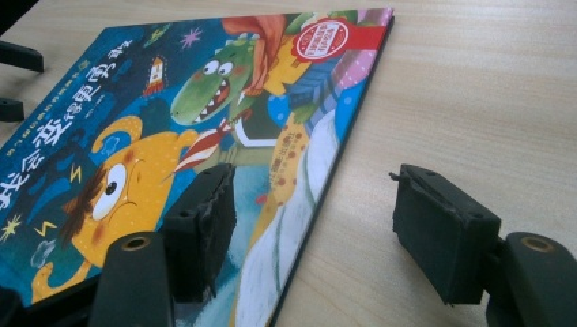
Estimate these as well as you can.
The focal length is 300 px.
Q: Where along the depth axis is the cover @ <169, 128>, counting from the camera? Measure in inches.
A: 8
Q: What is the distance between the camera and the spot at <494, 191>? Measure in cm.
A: 11
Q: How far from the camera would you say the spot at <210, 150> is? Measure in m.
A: 0.17
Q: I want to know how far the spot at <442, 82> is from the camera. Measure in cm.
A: 14
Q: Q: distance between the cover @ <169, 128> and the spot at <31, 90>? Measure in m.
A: 0.24
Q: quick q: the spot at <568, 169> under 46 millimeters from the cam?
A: No
